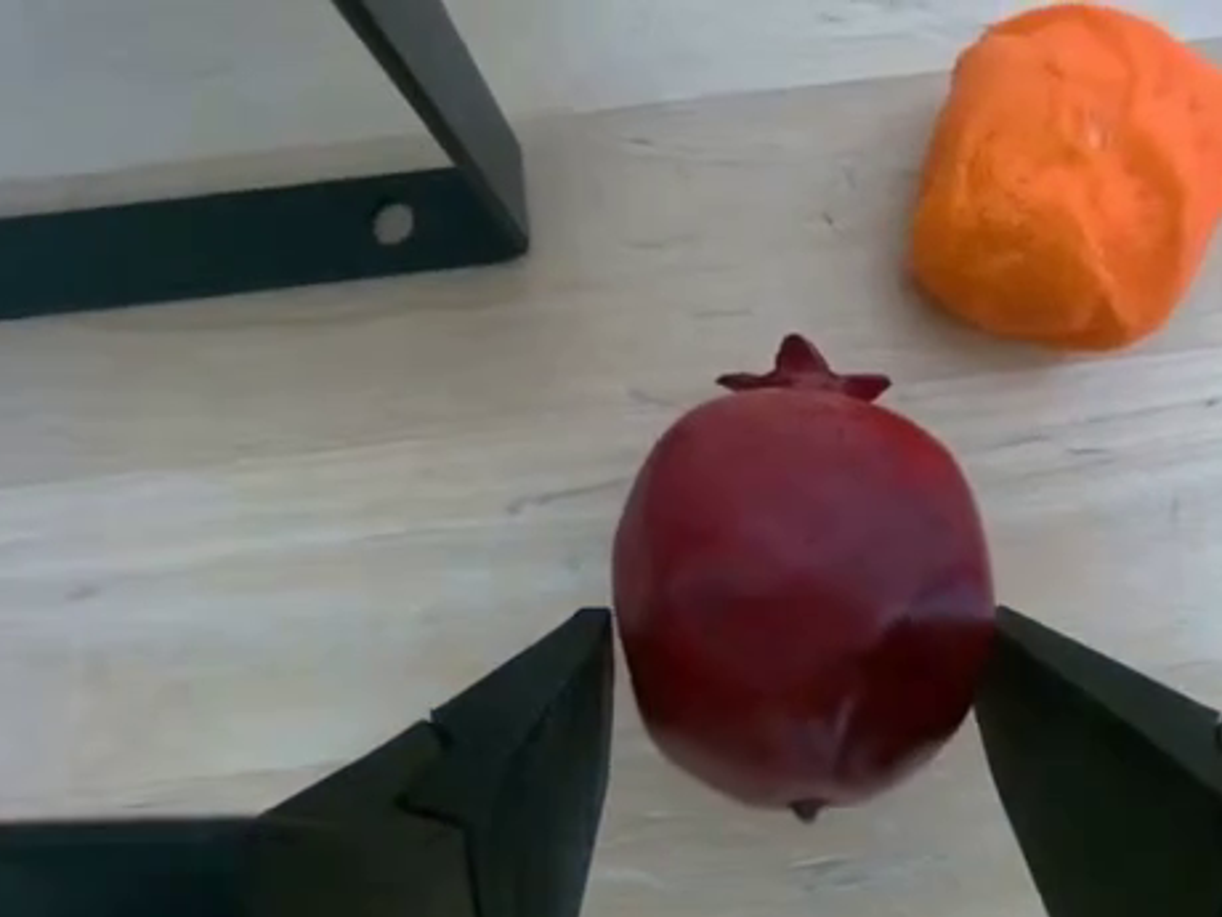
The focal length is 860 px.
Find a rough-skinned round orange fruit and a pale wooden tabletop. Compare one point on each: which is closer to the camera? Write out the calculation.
Rough-skinned round orange fruit: pixel (1082, 168), depth: about 10.1 cm
Pale wooden tabletop: pixel (200, 556), depth: about 12.9 cm
Depths: 10.1 < 12.9
Answer: rough-skinned round orange fruit
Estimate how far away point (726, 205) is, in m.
0.130
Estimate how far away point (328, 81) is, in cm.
13.2
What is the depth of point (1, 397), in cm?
13.1
